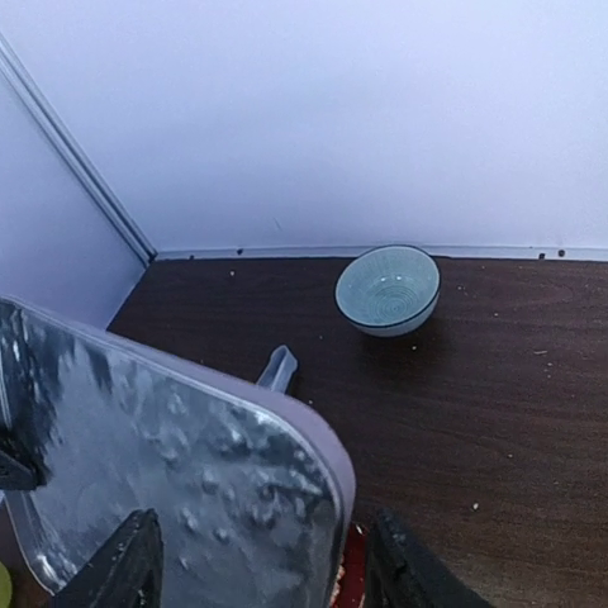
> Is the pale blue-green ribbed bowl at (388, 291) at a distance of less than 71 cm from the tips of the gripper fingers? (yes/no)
yes
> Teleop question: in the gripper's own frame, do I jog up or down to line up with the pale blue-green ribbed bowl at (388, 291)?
down
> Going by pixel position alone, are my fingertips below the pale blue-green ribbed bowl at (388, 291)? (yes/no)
yes
